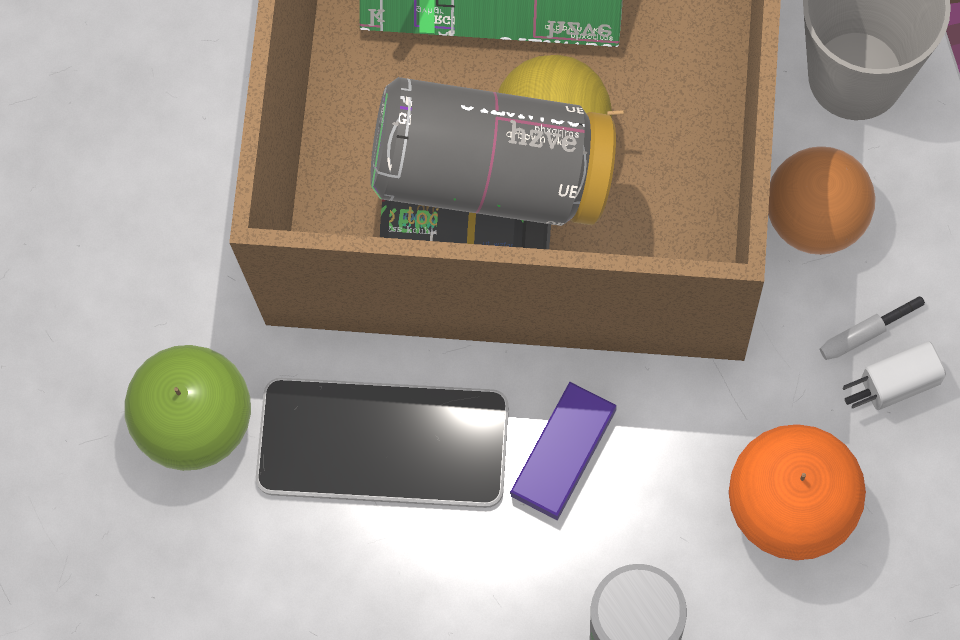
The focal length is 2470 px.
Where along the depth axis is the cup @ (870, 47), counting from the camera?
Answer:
1.58m
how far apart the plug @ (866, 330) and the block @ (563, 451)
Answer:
0.20m
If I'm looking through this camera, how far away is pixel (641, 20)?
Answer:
1.59m
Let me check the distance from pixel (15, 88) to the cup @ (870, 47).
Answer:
0.55m
